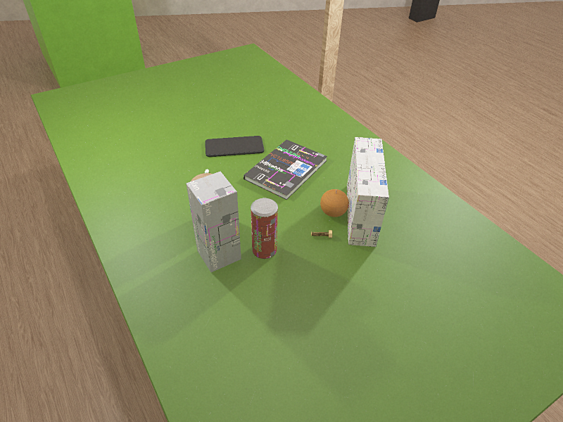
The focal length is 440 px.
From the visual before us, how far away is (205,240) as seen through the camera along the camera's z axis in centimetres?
83.9

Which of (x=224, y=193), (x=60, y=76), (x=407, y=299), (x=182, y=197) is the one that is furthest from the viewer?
(x=60, y=76)

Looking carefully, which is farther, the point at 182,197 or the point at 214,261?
the point at 182,197

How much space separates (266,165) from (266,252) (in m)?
0.305

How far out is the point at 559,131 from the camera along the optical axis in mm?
2454

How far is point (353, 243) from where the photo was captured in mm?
961

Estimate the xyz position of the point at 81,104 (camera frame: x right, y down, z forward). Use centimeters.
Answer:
(-62.2, -33.1, 136.1)

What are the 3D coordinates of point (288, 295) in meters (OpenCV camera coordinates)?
(0.015, 0.168, 0.866)

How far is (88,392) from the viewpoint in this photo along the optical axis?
4.396ft

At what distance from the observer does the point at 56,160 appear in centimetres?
215.5

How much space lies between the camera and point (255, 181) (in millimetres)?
1102

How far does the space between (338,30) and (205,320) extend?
183.3cm

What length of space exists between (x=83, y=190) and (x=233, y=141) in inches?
16.09

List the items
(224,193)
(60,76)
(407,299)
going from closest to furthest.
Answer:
1. (224,193)
2. (407,299)
3. (60,76)

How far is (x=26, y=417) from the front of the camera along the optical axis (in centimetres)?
128.4

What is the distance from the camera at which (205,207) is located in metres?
0.779

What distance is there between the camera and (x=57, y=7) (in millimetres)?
2356

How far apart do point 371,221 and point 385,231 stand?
4.15 inches

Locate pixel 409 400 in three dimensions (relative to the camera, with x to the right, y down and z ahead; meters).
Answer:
(0.212, 0.313, 0.723)

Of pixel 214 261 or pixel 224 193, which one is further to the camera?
pixel 214 261

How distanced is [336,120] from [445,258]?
569 millimetres

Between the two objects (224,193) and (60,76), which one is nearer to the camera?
(224,193)

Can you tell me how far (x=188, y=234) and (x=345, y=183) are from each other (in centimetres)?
41.6
